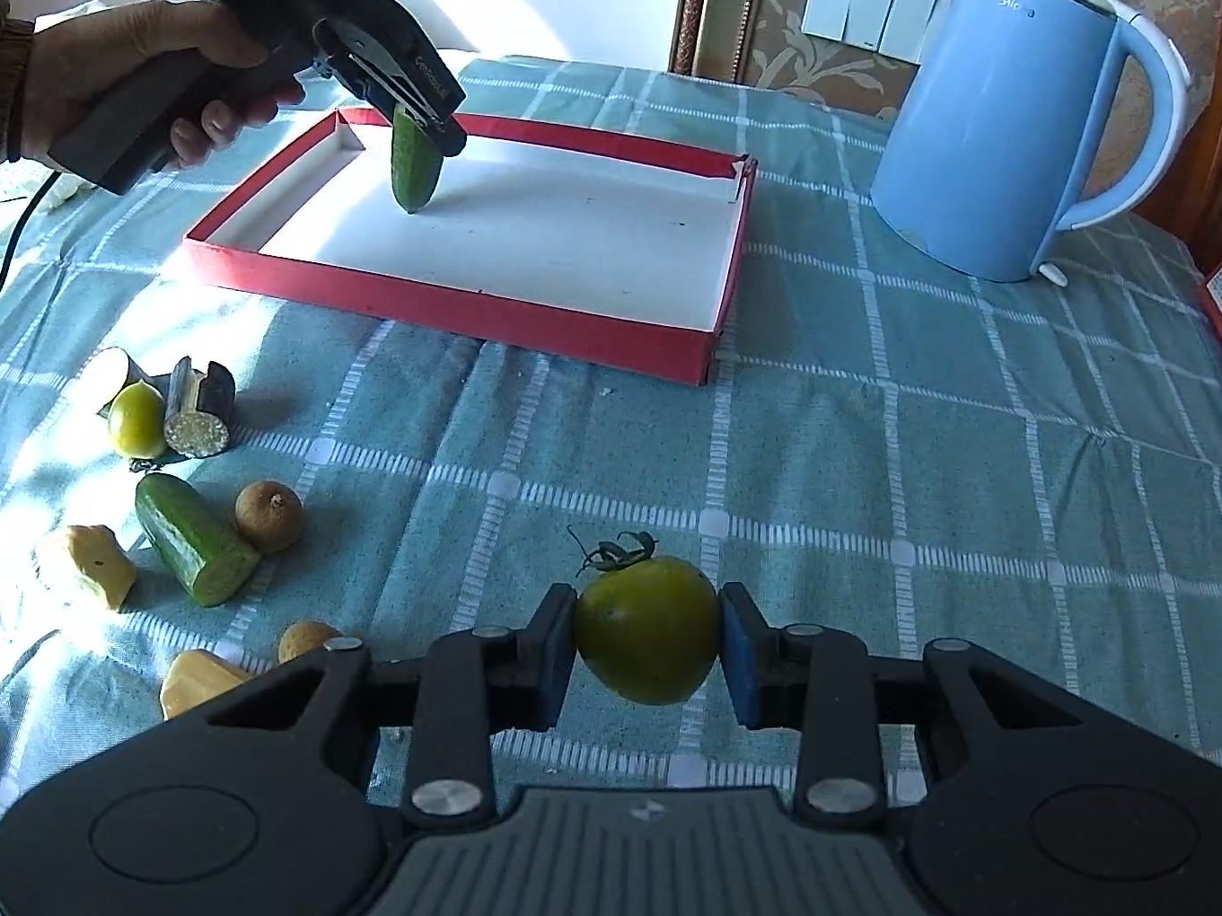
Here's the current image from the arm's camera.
Bucketing x into two bins where bin 0 is the right half, which does the blue kettle fall in, column 1 or column 0? Format: JSON
Answer: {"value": "column 0"}
First claim: the yellow fruit located at x=136, y=418 is not nearer the camera than the green tomato located at x=649, y=620. Second claim: the green tomato located at x=649, y=620 is not nearer the camera than the yellow fruit located at x=136, y=418. Which is mistaken, the first claim or the second claim? Format: JSON
Answer: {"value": "the second claim"}
Compared with the blue kettle, is the yellow fruit located at x=136, y=418 the object that calls for a wider grip from the robot hand? Format: JSON
Answer: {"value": "no"}
Would the gripper need to open wider for the blue kettle than for the green tomato located at x=649, y=620? Format: JSON
Answer: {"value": "yes"}
Which fits the blank to make this false, farther from or closer to: 'the blue kettle is ___ the camera than the green tomato located at x=649, y=620'? Format: JSON
Answer: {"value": "closer to"}
Advising a photographer using on-camera flash on two matching objects: which risks being overexposed, the blue kettle or the yellow fruit located at x=136, y=418? Format: JSON
Answer: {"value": "the yellow fruit"}
